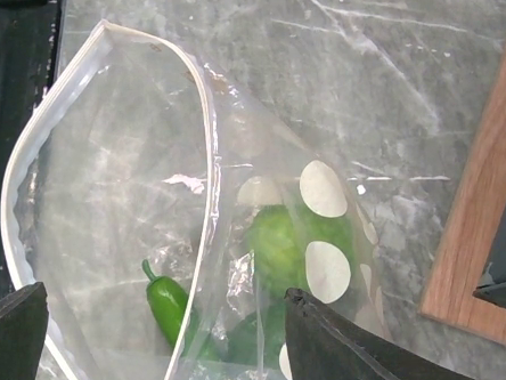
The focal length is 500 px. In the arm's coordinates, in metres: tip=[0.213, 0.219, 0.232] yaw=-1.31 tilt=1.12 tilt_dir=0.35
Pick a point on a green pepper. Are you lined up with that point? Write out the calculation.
Green pepper: pixel (166, 296)
Going straight down, the gripper lands at: (180, 309)
Gap right in the image ~ -0.038 m
Gap up in the image ~ 0.024 m
Image right, in the arm's axes = (cos(yaw), sin(yaw)) = (cos(-1.31), sin(-1.31)) = (0.258, -0.966)
Image up, in the arm's axes = (-sin(yaw), cos(yaw)) = (0.966, 0.258)
Move = gap right * image right + gap up * image up = -0.038 * (0.258, -0.966) + 0.024 * (0.966, 0.258) = (0.013, 0.043) m
New position = tip + move = (0.213, 0.219) + (0.013, 0.043) = (0.226, 0.262) m
Length of the move = sqrt(0.013**2 + 0.043**2) = 0.045 m
Lined up (within 0.02 m)? 0.045 >= 0.02, so no
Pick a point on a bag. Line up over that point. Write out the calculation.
Bag: pixel (163, 176)
Going straight down, the gripper lands at: (180, 309)
Gap right in the image ~ -0.050 m
Gap up in the image ~ 0.126 m
Image right, in the arm's axes = (cos(yaw), sin(yaw)) = (cos(-1.31), sin(-1.31)) = (0.258, -0.966)
Image up, in the arm's axes = (-sin(yaw), cos(yaw)) = (0.966, 0.258)
Move = gap right * image right + gap up * image up = -0.050 * (0.258, -0.966) + 0.126 * (0.966, 0.258) = (0.109, 0.081) m
New position = tip + move = (0.213, 0.219) + (0.109, 0.081) = (0.322, 0.300) m
Length of the move = sqrt(0.109**2 + 0.081**2) = 0.136 m
Lined up before moving (within 0.02 m)? 0.136 >= 0.02, so no
